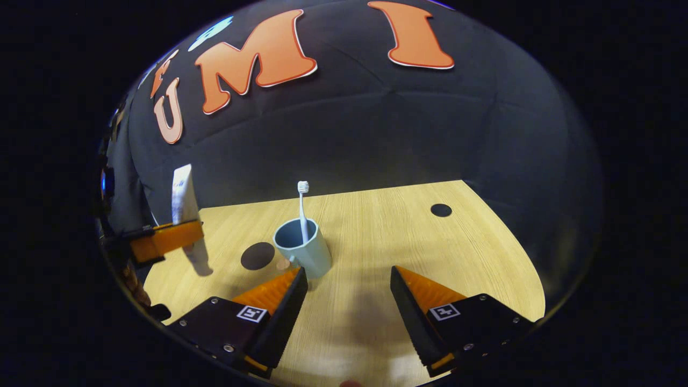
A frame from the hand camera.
<question>Could you estimate how far the light wood-grain desktop seen at (387,236) is from the camera? Answer in inches. Just the number.</question>
<answer>13.5</answer>
<question>Determine whether pixel (279,219) is positioned farther from the camera than the white toothbrush seen at (305,231).</question>
<answer>Yes.</answer>
<question>How far away from the viewer does the dark round coaster seen at (257,256) sit? Answer in inches. Just the number.</question>
<answer>13.6</answer>
<question>How far into the scene is pixel (210,179), counting from the camera? Answer in inches. Just the number.</question>
<answer>21.0</answer>
